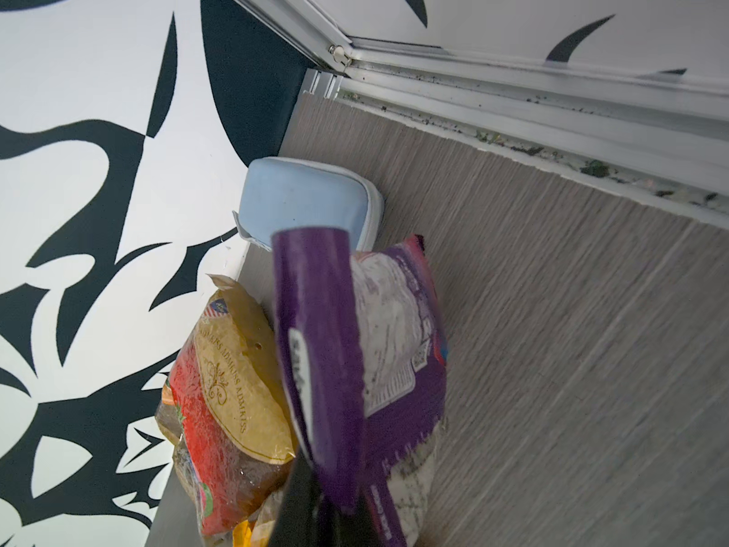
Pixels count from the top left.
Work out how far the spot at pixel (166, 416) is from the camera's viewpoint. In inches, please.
14.1 in
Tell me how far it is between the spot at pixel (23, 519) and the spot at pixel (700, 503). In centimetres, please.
72.4 cm
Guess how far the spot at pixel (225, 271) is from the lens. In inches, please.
16.3 in
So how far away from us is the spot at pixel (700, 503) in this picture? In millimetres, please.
136 mm
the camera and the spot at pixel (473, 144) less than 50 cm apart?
yes
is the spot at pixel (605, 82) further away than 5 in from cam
yes
